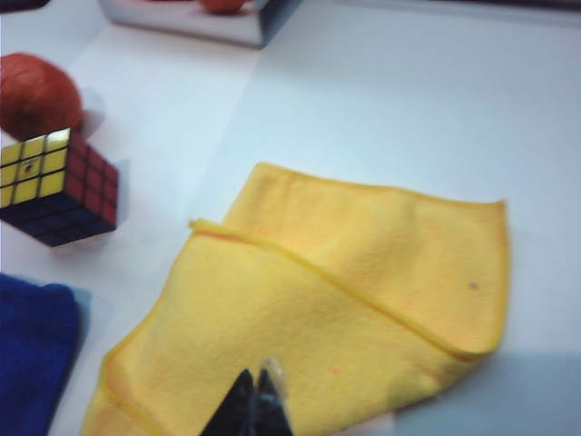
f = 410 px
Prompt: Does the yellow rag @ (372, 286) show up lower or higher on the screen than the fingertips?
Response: The yellow rag @ (372, 286) is higher in the picture.

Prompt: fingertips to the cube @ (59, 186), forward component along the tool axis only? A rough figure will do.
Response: 17 cm forward.

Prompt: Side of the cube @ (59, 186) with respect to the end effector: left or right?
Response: Going by the photo, left.

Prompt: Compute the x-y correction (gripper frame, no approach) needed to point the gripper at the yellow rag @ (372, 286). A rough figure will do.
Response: To center the yellow rag @ (372, 286) on the tool axis, the gripper moves 5 cm to the right and 8 cm down.

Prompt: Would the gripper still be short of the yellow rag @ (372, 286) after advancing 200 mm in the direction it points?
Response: No.

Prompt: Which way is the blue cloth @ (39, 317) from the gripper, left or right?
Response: I'm going with left.

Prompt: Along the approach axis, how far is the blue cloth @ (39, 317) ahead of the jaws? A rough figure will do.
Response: 13 cm.

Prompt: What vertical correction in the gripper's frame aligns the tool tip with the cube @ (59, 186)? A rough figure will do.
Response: The gripper's vertical error to the cube @ (59, 186), expressed in its own frame, is 4 cm down.

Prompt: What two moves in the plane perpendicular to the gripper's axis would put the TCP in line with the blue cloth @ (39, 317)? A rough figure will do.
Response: Go 16 cm to the left and 11 cm down.

